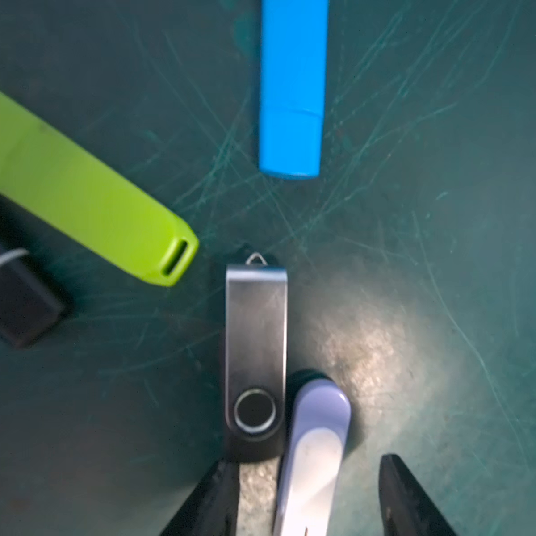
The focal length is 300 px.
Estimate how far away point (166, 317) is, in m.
0.086
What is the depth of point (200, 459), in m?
0.095
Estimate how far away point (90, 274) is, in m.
0.080
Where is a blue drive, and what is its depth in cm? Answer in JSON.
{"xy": [293, 19], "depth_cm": 7.6}
